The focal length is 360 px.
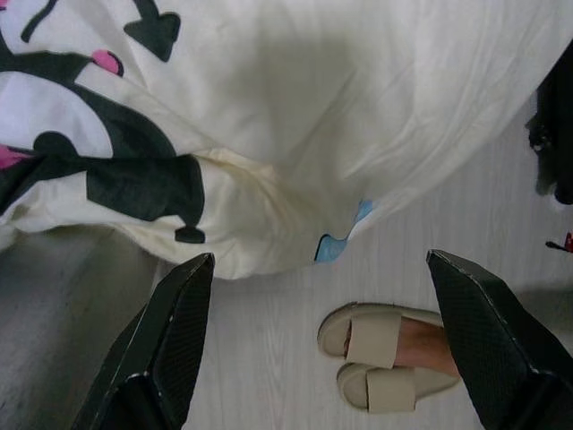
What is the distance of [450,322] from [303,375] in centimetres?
58.7

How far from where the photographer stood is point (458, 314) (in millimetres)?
93

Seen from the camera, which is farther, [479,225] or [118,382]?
[479,225]

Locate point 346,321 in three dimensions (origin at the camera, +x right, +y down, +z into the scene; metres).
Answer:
(0.095, 0.185, 0.592)

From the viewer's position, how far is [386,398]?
0.619 m

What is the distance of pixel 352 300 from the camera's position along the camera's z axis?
0.606 m

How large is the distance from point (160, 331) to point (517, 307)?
3.05 inches

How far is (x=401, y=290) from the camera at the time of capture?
0.609 meters

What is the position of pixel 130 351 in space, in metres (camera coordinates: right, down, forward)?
(-0.031, 0.028, 0.071)

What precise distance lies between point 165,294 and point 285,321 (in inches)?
21.64

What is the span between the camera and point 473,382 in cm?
8.8

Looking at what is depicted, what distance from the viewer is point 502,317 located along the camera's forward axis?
3.01 inches

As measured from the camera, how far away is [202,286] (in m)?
0.101

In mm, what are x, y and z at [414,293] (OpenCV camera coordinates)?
(213, 144, 611)

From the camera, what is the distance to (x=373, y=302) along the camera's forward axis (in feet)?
1.994

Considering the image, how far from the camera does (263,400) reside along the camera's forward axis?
2.071 feet

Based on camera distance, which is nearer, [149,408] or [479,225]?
[149,408]

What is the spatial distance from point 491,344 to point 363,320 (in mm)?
534

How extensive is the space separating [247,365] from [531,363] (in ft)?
2.005
